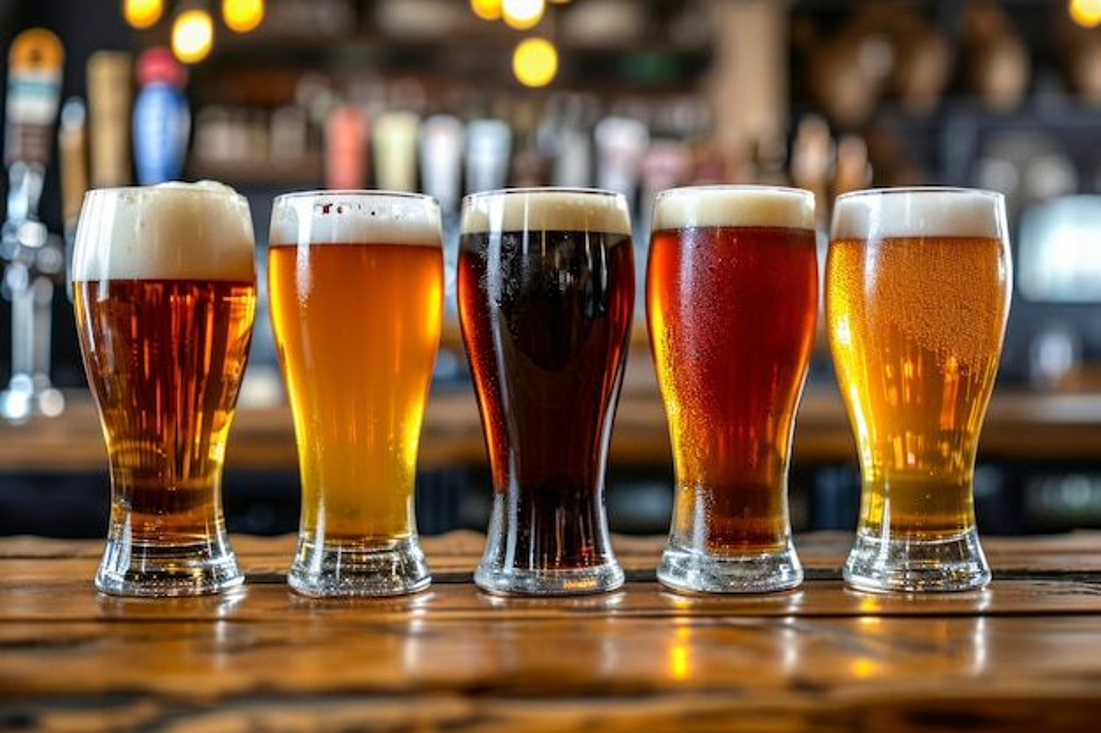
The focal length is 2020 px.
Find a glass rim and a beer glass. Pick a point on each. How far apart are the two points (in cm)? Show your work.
Glass rim: at (920, 192), depth ≈ 82.9 cm
Beer glass: at (164, 373), depth ≈ 82.6 cm
Gap in the image plane ≈ 31.9 cm
Depth gap = 82.9 − 82.6 = 0.3 cm
Total distance = √(gap in the image plane² + depth gap²) = √(31.9² + 0.3²) = 31.9 cm
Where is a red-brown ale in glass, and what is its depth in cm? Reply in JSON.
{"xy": [546, 378], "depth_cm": 82.6}
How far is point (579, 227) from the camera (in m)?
0.822
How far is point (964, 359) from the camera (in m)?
0.836
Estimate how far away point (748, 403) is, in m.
0.835
